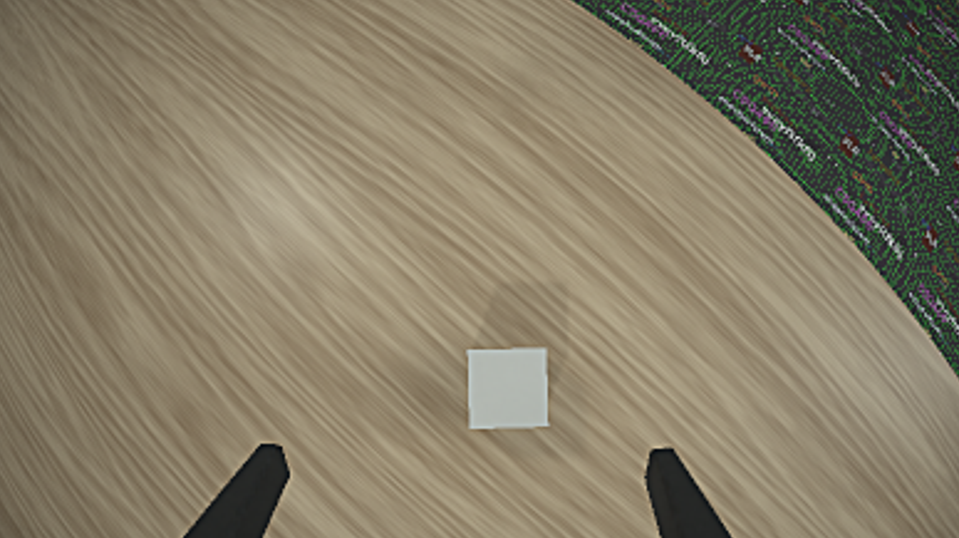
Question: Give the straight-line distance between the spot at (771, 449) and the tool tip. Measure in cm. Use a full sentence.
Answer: The separation between the fingertips and the spot at (771, 449) measures 22.1 centimeters.

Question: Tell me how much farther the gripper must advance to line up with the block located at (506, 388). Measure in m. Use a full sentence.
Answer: The remaining forward travel before the fingers are even with the block located at (506, 388) is 0.105 meters.

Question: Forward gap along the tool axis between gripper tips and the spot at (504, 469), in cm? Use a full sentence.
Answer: Depth-wise, along the approach, the spot at (504, 469) lies in front of the fingers by 11.0 centimeters.

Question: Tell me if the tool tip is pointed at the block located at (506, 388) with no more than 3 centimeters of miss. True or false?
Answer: False

